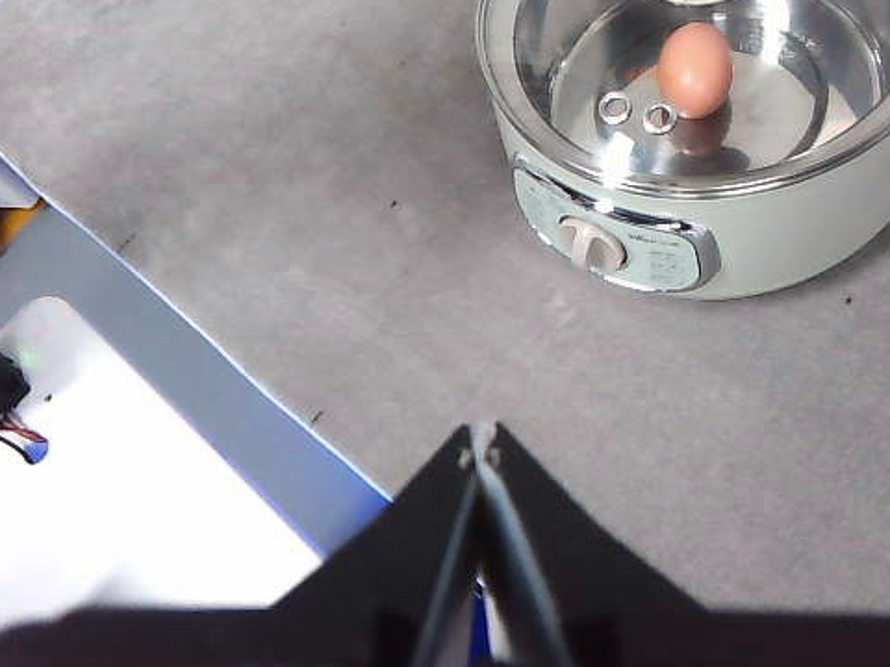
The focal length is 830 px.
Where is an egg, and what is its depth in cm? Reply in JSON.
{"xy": [696, 54], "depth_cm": 44.8}
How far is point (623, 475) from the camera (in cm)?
47.4
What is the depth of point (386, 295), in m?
0.560
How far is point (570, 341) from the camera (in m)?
0.516
